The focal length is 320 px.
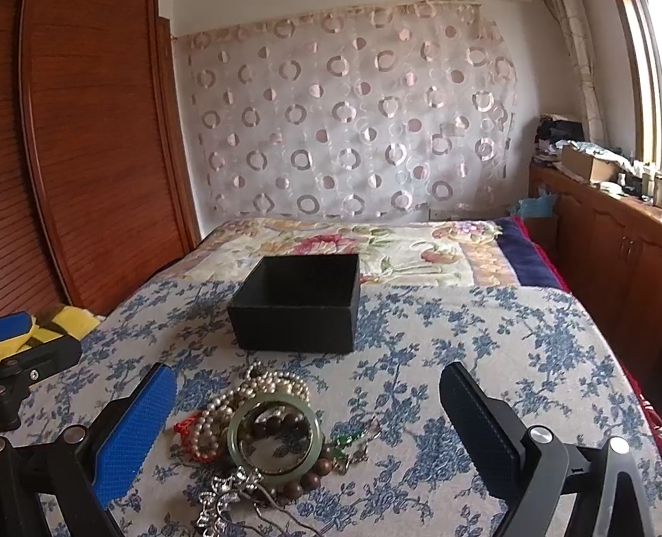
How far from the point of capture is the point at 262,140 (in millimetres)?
2107

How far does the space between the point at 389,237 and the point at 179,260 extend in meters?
0.895

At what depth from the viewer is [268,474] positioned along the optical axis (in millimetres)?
191

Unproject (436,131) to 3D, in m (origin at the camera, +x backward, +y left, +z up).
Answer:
(-1.912, -0.699, 0.895)

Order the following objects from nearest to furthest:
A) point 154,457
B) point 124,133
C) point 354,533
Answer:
1. point 354,533
2. point 154,457
3. point 124,133

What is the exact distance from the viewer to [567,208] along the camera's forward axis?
4.745 ft

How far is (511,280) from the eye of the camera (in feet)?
3.162

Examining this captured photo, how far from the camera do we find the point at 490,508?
0.153 meters

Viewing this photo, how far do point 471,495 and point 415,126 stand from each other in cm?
211.4

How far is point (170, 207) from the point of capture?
52.25 inches

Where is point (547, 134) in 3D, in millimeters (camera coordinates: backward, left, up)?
(-1635, -1430, 875)

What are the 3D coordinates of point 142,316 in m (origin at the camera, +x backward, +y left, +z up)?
(-0.415, 0.277, -0.070)

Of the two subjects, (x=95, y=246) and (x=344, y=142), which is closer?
(x=95, y=246)

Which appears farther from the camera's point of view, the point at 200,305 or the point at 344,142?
the point at 344,142

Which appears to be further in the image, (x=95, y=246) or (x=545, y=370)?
(x=95, y=246)

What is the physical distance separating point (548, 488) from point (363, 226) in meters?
1.437

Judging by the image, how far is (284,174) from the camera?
2.194m

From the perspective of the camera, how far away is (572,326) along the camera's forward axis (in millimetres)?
306

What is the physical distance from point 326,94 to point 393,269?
1416 mm

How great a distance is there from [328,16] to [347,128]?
2.696ft

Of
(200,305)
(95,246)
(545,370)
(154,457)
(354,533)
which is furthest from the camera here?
(95,246)

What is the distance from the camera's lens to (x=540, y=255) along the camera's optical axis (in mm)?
1070

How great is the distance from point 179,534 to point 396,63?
2265mm
